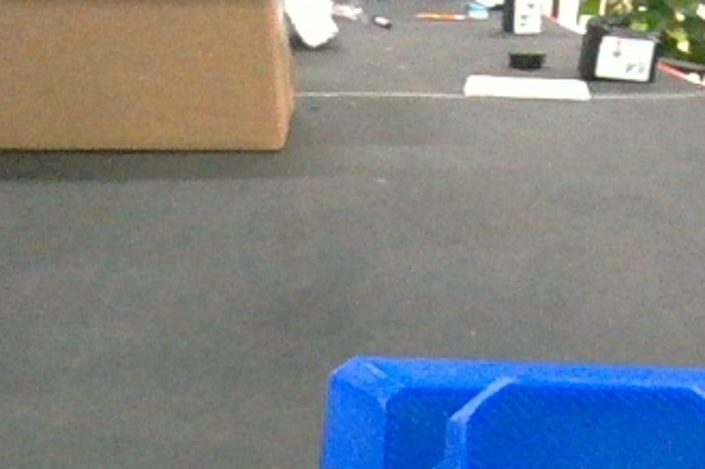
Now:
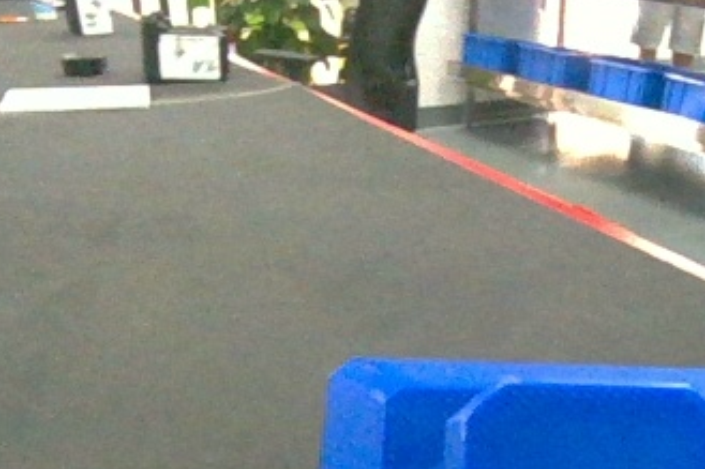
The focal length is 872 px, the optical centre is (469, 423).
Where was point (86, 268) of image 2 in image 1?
[570, 230]
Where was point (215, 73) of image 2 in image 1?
[644, 75]
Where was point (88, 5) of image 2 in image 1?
[524, 7]
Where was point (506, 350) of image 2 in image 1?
out of view
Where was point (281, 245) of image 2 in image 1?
out of view
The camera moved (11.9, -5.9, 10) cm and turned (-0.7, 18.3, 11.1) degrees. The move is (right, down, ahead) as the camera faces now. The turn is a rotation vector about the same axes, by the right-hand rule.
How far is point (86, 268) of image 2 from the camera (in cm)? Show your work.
In image 1: (570, 230)
Lens distortion: small
Corrected for the turn = (570, 230) rotated by (0.7, -18.3, -11.1) degrees = (249, 226)
Parallax in x = 249 - 86 = 163 px
Pixels from centre = 249 - 469 = -220 px
Depth = (focal length × move right - pixels from centre × move ahead) / parallax = (872 × 11.9 - (-220) × 10) / 163 = (10376.8 - (-2200)) / 163 = 12576.8 / 163 = 77.2 cm
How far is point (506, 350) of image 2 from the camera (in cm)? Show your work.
In image 1: out of view, so can't triangulate
Estimated depth ≈ 64.8 cm
